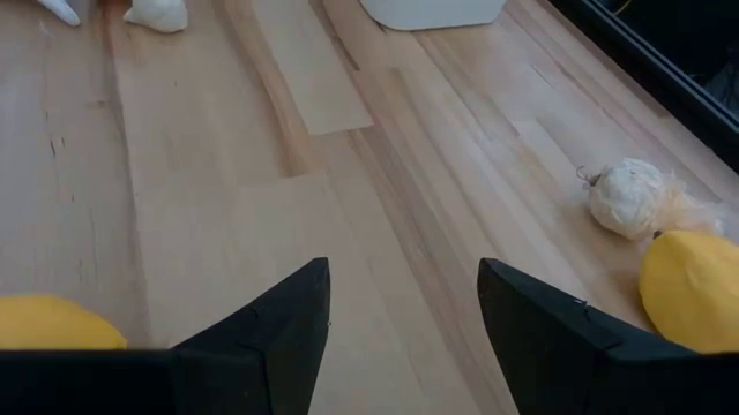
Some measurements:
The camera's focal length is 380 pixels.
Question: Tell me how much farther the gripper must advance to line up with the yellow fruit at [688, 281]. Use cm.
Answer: 4.8 cm

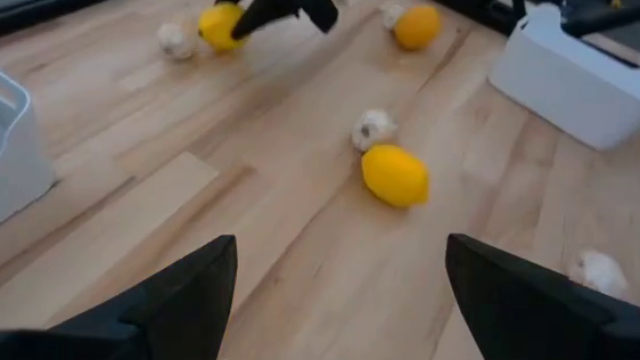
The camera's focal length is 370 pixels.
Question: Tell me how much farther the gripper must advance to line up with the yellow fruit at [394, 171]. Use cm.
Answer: 21.5 cm

